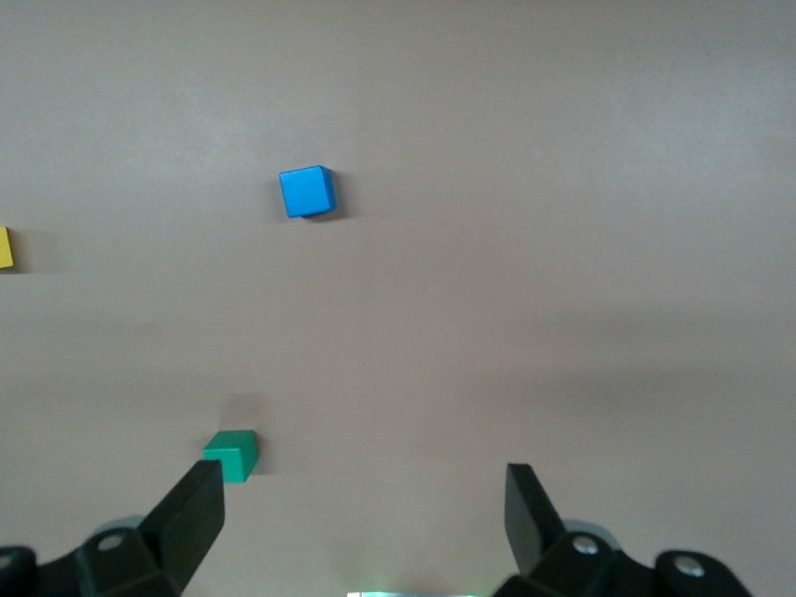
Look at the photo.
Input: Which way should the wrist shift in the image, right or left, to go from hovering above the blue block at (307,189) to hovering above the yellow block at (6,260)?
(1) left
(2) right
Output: 1
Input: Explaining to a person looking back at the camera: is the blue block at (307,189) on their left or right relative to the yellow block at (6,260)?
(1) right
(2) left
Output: 2
